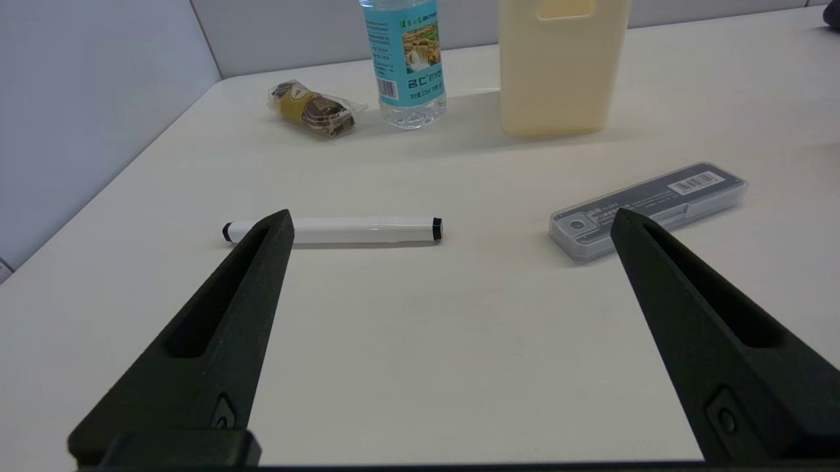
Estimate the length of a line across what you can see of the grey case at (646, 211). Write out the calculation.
Real size: about 12.8 cm
Edge pixels: (555, 243), (741, 178)
Apparent size = sqrt((741 - 555)^2 + (243 - 178)^2) = 197 px
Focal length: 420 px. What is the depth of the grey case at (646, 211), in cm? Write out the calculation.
Depth = focal length * real size / apparent size = 420 * 12.8 / 197 = 27.3 cm
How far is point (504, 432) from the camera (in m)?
0.178
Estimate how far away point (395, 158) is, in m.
0.370
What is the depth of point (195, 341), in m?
0.080
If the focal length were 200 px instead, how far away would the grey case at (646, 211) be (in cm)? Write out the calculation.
Depth = focal length * real size / apparent size = 200 * 12.8 / 197 = 13.0 cm
